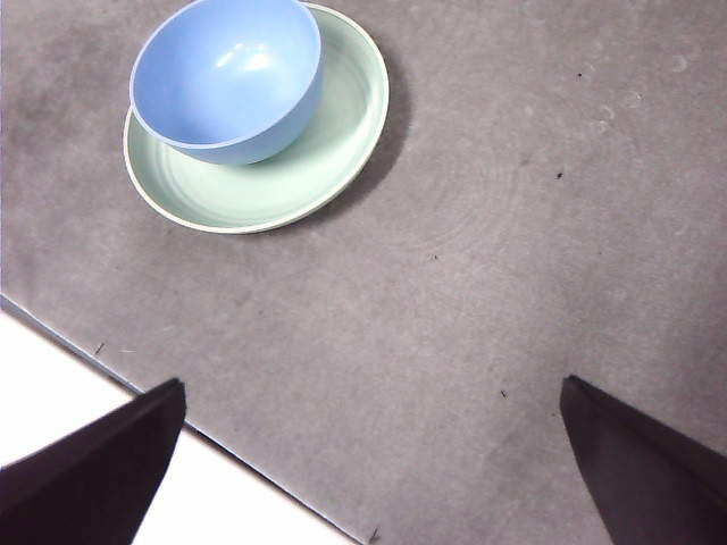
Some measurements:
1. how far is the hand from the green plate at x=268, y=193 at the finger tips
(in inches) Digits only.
10.7
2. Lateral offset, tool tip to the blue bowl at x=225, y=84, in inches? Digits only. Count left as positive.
+4.6
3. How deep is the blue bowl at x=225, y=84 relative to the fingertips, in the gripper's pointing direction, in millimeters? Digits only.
326
